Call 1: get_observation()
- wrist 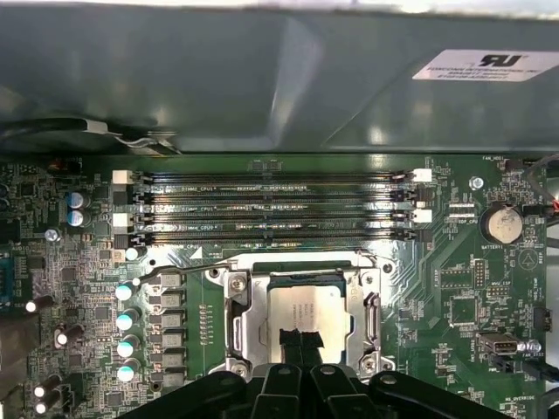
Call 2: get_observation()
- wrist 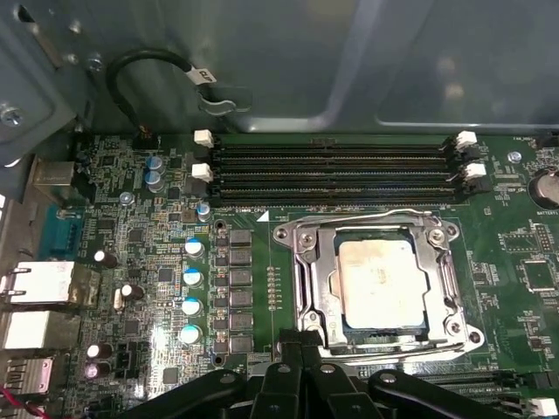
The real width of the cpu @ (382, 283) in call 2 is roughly 0.050 meters.
